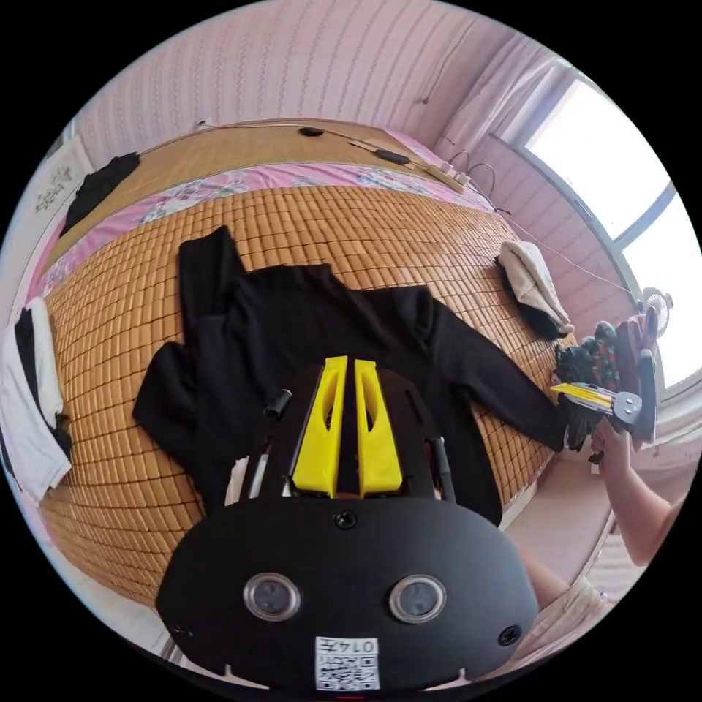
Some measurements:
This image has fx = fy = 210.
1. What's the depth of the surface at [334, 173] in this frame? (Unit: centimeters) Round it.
48
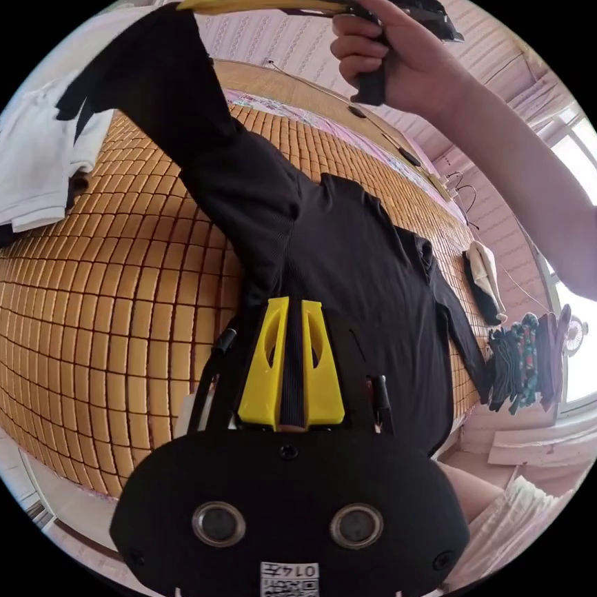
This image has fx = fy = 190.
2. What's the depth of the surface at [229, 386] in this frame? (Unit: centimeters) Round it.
7
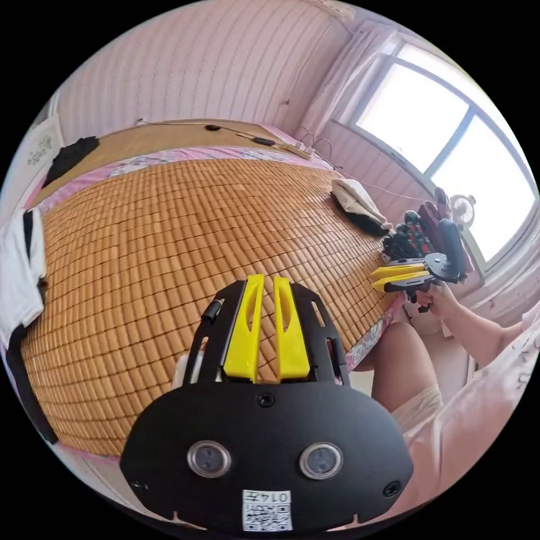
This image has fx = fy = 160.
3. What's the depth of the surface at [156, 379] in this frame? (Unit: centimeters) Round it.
19
